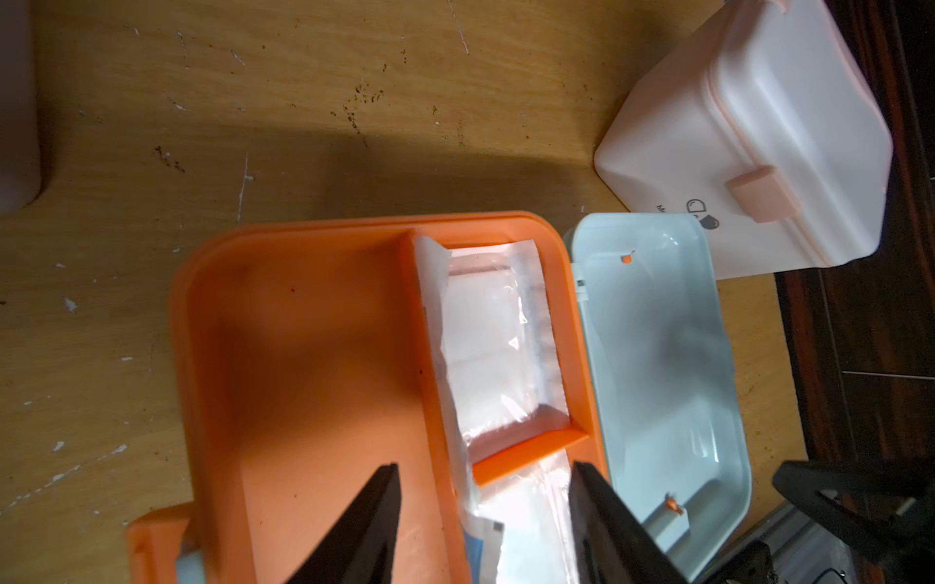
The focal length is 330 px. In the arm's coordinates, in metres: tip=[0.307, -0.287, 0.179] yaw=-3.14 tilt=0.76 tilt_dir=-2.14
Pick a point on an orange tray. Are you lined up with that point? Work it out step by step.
Orange tray: at (307, 451)
Going straight down, the gripper lands at: (413, 430)
Gap right in the picture ≈ -0.044 m
Gap up in the picture ≈ -0.003 m
Picture right, in the arm's axes = (cos(yaw), sin(yaw)) = (cos(-3.14), sin(-3.14)) = (-1.000, -0.002)
Picture up, in the arm's axes = (-sin(yaw), cos(yaw)) = (0.002, -1.000)
Move = gap right · picture right + gap up · picture up = -0.044 · (-1.000, -0.002) + (-0.003) · (0.002, -1.000) = (0.044, 0.003) m
New position = tip + move = (0.307, -0.287) + (0.044, 0.003) = (0.351, -0.284) m
Length of the move = √(0.044² + 0.003²) = 0.044 m
Lined up (within 0.02 m)? 0.044 ≥ 0.02, so no
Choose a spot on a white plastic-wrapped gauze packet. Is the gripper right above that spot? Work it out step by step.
White plastic-wrapped gauze packet: at (482, 286)
Going straight down, the gripper lands at: (413, 430)
Gap right in the picture ≈ 0.031 m
Gap up in the picture ≈ 0.065 m
Picture right, in the arm's axes = (cos(yaw), sin(yaw)) = (cos(-3.14), sin(-3.14)) = (-1.000, -0.002)
Picture up, in the arm's axes = (-sin(yaw), cos(yaw)) = (0.002, -1.000)
Move = gap right · picture right + gap up · picture up = 0.031 · (-1.000, -0.002) + 0.065 · (0.002, -1.000) = (-0.031, -0.065) m
New position = tip + move = (0.307, -0.287) + (-0.031, -0.065) = (0.276, -0.352) m
Length of the move = √((-0.031)² + (-0.065)²) = 0.072 m
Lined up (within 0.02 m)? 0.072 ≥ 0.02, so no
